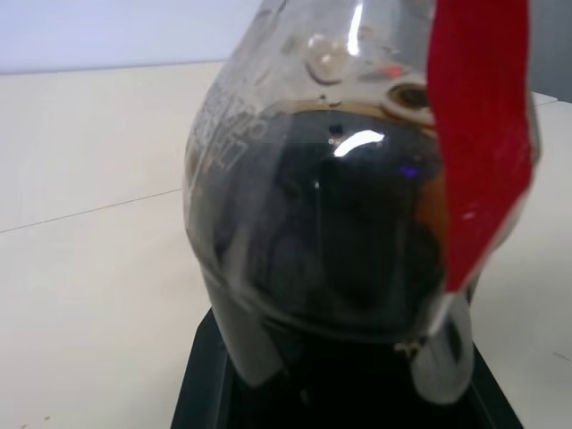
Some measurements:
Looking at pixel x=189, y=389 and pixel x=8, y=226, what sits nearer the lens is pixel x=189, y=389.
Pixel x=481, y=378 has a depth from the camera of 0.066 m.
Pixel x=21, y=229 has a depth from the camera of 0.220 m.
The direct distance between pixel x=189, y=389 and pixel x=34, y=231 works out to 0.215 m.
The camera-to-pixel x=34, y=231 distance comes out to 0.219 m.
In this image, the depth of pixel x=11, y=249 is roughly 0.205 m.
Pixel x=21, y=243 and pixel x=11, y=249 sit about 0.006 m from each other.
